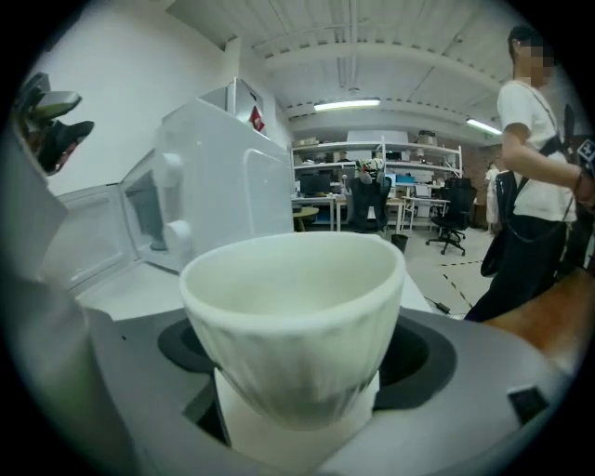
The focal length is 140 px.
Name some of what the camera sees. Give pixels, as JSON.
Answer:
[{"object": "microwave", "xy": [218, 201]}, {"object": "cup", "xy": [292, 306]}]

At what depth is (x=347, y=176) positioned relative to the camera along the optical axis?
2.348m

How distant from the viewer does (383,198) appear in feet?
5.196

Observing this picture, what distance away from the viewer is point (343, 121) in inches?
109.00

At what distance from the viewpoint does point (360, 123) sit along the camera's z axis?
8.765 feet

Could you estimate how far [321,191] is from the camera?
2764 mm
